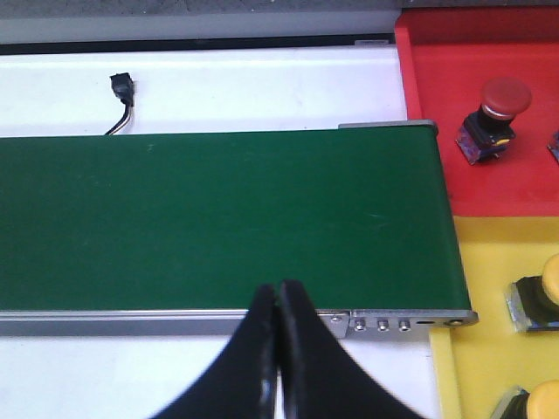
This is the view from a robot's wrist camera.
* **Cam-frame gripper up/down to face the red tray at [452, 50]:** Up.
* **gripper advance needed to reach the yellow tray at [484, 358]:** 6.4 inches.
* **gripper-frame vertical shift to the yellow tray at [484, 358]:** Down 6.0 inches.
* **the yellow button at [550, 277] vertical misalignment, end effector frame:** Down 2.8 inches.
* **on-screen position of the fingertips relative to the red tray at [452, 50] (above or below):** Below.
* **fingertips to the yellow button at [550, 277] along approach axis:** 5.6 inches.
